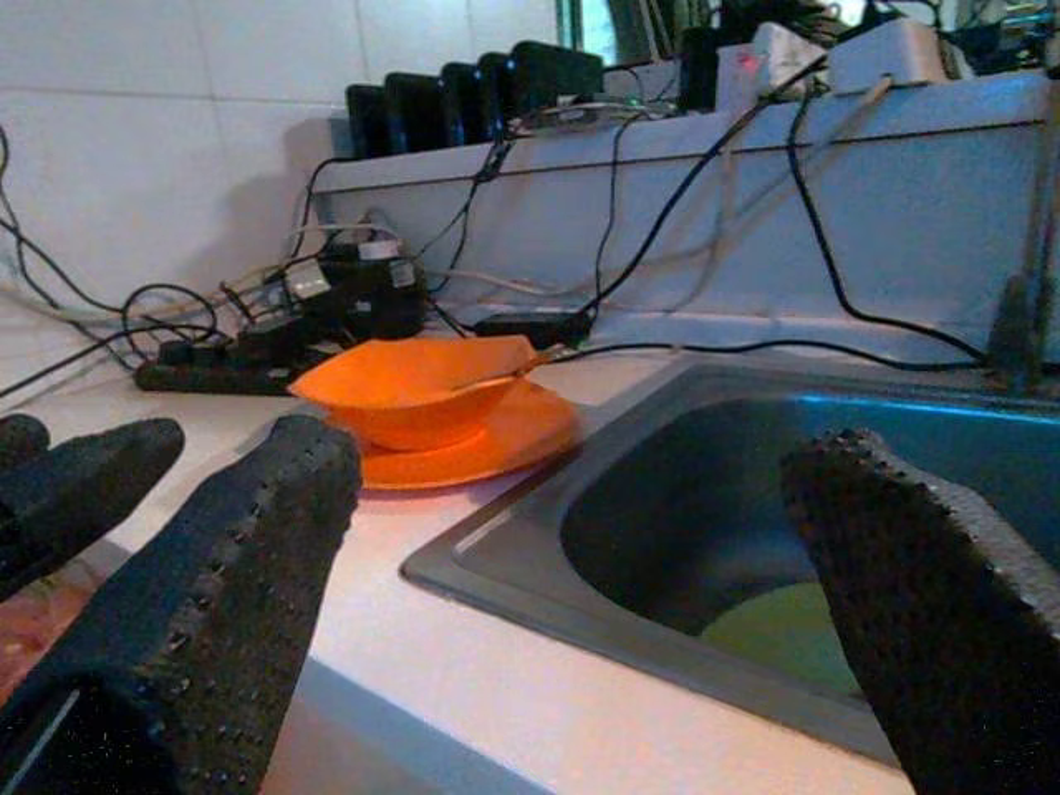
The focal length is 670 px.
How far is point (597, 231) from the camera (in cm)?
73.4
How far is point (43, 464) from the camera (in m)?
0.186
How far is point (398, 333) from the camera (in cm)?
87.7
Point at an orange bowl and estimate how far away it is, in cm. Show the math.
Position in the image: (414, 404)
Opposite edges: (305, 398), (507, 391)
Span in the image = √((507 - 305)² + (398 - 391)²) = 202 px
True span ≈ 14.9 cm
Distance = focal length × true span / span in the image = 670 × 14.9 / 202 = 49.4 cm
